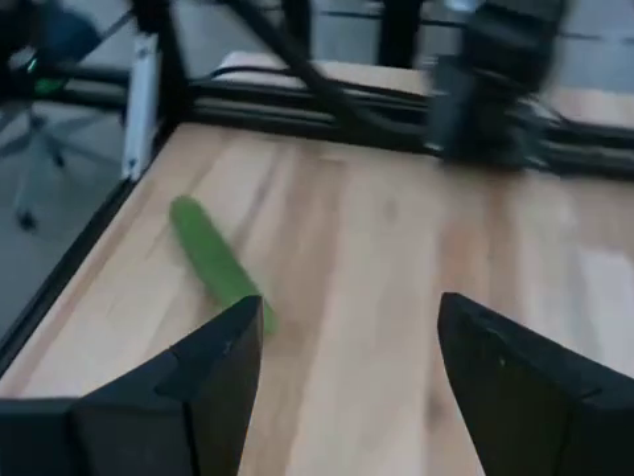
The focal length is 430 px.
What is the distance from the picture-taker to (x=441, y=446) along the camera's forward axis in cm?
29.7

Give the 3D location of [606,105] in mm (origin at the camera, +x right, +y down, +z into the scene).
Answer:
(380, -174, 565)

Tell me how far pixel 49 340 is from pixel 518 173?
1.613ft

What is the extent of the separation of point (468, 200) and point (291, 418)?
11.19 inches

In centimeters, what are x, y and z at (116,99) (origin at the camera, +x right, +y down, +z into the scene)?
(-24.3, -16.8, 51.4)

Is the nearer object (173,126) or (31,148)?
(173,126)

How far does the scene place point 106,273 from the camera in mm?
398

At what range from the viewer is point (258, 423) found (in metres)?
0.308

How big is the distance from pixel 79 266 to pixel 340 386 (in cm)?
27.0

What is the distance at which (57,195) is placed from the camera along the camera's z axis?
1.628 m

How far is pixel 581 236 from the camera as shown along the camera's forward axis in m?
0.419

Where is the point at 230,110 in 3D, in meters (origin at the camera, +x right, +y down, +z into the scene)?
(-0.109, -0.160, 0.537)

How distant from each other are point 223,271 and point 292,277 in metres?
0.066

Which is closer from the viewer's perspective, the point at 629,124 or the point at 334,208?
the point at 334,208

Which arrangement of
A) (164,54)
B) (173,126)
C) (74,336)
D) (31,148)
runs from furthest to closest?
(31,148) > (173,126) > (164,54) > (74,336)

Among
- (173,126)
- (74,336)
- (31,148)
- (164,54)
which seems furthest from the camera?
(31,148)

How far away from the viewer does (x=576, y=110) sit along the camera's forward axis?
556 mm

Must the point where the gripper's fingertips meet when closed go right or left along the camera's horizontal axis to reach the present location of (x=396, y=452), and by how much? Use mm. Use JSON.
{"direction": "right", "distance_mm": 47}

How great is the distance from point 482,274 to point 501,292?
2.3 centimetres

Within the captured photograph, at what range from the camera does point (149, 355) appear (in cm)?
34.3

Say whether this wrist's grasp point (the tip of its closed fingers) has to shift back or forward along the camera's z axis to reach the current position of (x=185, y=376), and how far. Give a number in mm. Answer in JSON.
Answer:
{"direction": "back", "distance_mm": 45}

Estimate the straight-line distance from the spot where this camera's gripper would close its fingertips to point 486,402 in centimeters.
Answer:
3.8

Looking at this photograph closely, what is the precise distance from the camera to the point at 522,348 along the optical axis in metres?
0.075

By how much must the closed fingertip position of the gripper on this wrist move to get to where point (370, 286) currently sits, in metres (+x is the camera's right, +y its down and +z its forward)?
(0.039, 0.024, 0.275)

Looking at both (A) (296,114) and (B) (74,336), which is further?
(A) (296,114)

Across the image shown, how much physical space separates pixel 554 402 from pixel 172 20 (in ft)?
1.662

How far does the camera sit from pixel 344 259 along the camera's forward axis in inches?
15.88
